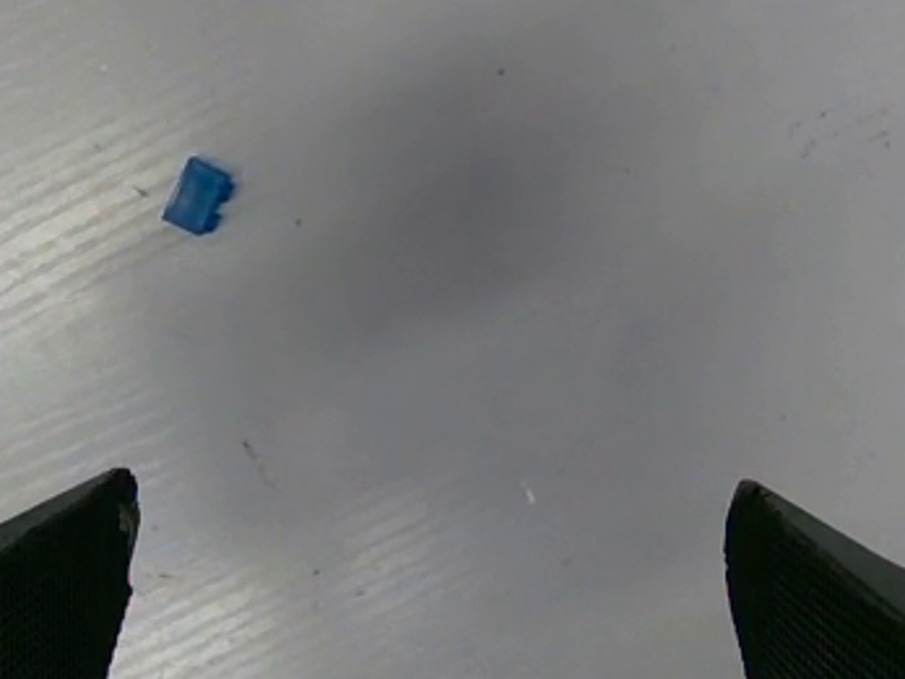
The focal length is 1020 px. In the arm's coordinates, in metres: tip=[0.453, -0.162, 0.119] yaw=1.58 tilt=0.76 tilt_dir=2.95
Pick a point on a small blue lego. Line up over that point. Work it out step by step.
Small blue lego: pixel (198, 196)
Going straight down, the gripper lands at: (366, 385)
Gap right in the image ~ -0.039 m
Gap up in the image ~ 0.046 m
Image right, in the arm's axes = (cos(yaw), sin(yaw)) = (cos(1.58), sin(1.58)) = (-0.009, 1.000)
Image up, in the arm's axes = (-sin(yaw), cos(yaw)) = (-1.000, -0.009)
Move = gap right * image right + gap up * image up = -0.039 * (-0.009, 1.000) + 0.046 * (-1.000, -0.009) = (-0.046, -0.039) m
Goal = tip + move = (0.453, -0.162) + (-0.046, -0.039) = (0.407, -0.201) m
Distance to move = sqrt((-0.046)**2 + (-0.039)**2) = 0.060 m
Lined up before moving (within 0.02 m)? 0.060 >= 0.02, so no
